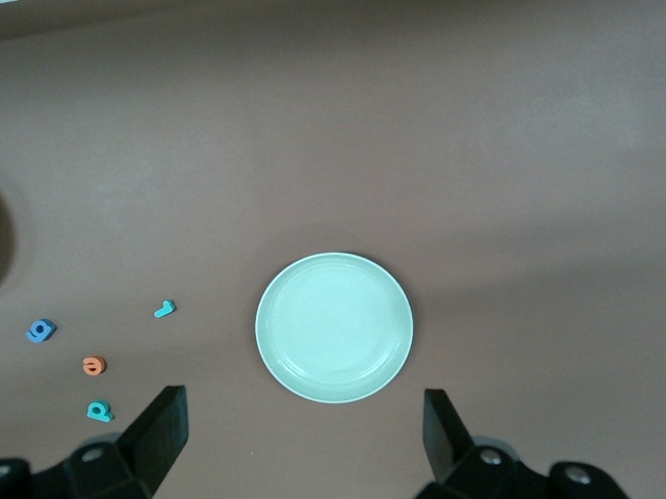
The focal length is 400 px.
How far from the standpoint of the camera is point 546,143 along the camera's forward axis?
494mm

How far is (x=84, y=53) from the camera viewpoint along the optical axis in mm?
486

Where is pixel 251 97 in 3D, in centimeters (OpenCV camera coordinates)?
(-10.3, -18.8, 49.0)

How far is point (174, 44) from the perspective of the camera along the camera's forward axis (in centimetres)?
48.3

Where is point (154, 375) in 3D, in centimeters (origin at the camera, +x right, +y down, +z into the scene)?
(-24.6, 17.0, 54.4)

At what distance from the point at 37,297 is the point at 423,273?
51.0cm

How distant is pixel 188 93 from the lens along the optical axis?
491 mm

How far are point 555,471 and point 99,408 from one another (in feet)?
2.001

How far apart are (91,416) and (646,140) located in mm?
807

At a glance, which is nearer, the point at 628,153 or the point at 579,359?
the point at 628,153

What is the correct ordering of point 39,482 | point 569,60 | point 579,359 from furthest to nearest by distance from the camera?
point 579,359
point 569,60
point 39,482

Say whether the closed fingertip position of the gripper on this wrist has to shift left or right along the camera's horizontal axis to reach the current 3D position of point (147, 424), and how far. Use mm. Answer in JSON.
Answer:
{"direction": "left", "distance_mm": 46}

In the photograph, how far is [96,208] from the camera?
1.681ft

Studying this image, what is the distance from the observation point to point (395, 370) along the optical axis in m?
0.514

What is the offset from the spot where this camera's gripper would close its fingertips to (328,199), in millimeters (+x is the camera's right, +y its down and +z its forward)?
(2, -125, 343)

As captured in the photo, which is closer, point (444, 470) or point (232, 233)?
point (444, 470)

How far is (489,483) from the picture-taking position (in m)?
0.094

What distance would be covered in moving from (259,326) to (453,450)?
41.9cm

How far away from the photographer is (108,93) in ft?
1.614

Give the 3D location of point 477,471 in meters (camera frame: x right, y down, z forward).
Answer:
(0.035, 0.055, 0.099)

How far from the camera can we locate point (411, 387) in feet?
1.773

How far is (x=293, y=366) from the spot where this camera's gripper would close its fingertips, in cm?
38.2

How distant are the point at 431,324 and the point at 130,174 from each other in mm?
431

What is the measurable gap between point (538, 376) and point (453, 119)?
14.06 inches

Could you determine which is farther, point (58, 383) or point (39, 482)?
point (58, 383)

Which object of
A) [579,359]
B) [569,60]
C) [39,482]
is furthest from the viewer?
[579,359]

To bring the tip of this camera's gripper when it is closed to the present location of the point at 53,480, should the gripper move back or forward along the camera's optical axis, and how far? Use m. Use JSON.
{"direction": "back", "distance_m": 0.062}
